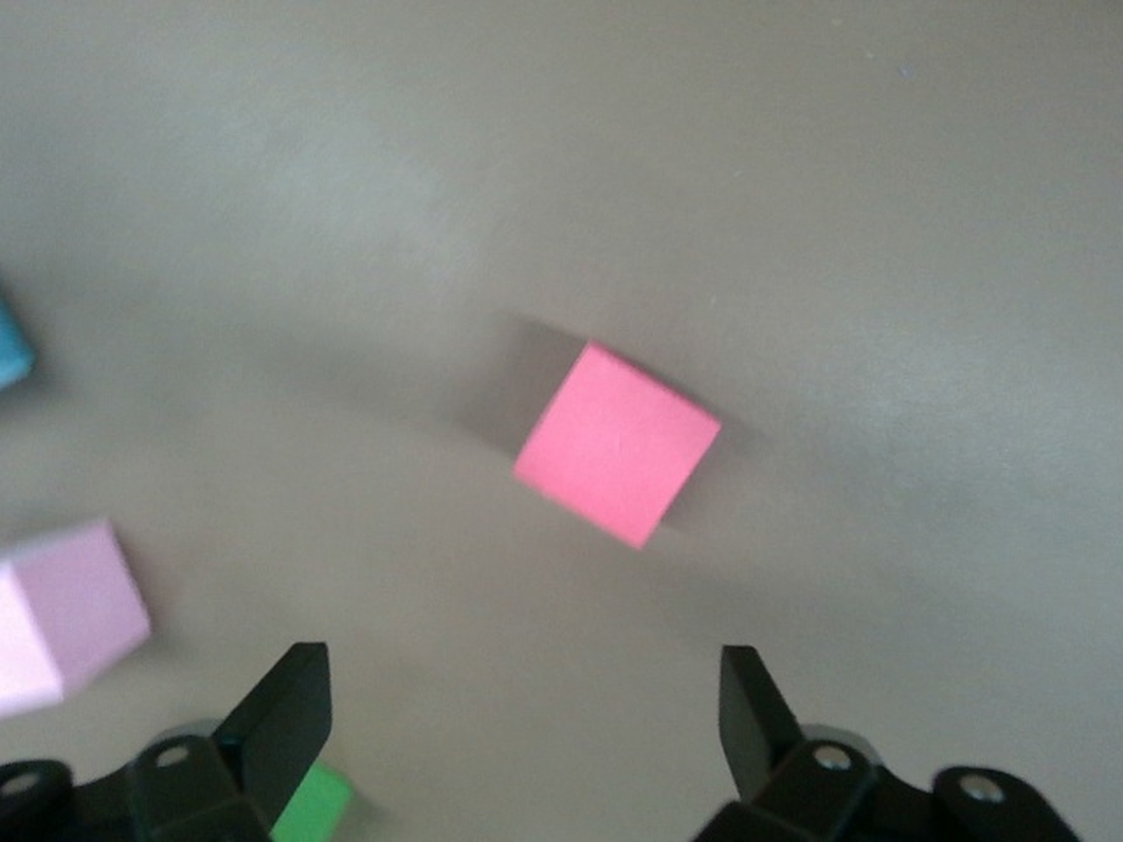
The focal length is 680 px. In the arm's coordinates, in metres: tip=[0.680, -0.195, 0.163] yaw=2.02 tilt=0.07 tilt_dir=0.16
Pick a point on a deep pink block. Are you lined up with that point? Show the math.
Deep pink block: at (616, 442)
Where the gripper would land: (552, 504)
Offset right in the picture: about 0.028 m
Offset up in the picture: about 0.041 m
Picture right, in the arm's axes = (cos(yaw), sin(yaw)) = (cos(2.02), sin(2.02)) = (-0.434, 0.901)
Picture up, in the arm's axes = (-sin(yaw), cos(yaw)) = (-0.901, -0.434)
Move = offset right * picture right + offset up * picture up = 0.028 * (-0.434, 0.901) + 0.041 * (-0.901, -0.434) = (-0.049, 0.007) m
Goal = tip + move = (0.680, -0.195) + (-0.049, 0.007) = (0.631, -0.188) m
Length of the move = sqrt((-0.049)^2 + 0.007^2) = 0.049 m
Lined up (within 0.02 m)? 0.049 >= 0.02, so no
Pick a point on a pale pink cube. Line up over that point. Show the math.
Pale pink cube: at (67, 611)
Where the gripper would land: (552, 504)
Offset right in the picture: about -0.218 m
Offset up in the picture: about -0.037 m
Picture right, in the arm's axes = (cos(yaw), sin(yaw)) = (cos(2.02), sin(2.02)) = (-0.434, 0.901)
Picture up, in the arm's axes = (-sin(yaw), cos(yaw)) = (-0.901, -0.434)
Move = offset right * picture right + offset up * picture up = -0.218 * (-0.434, 0.901) + (-0.037) * (-0.901, -0.434) = (0.128, -0.180) m
Goal = tip + move = (0.680, -0.195) + (0.128, -0.180) = (0.808, -0.375) m
Length of the move = sqrt(0.128^2 + (-0.180)^2) = 0.221 m
Lined up before moving (within 0.02 m)? 0.221 >= 0.02, so no
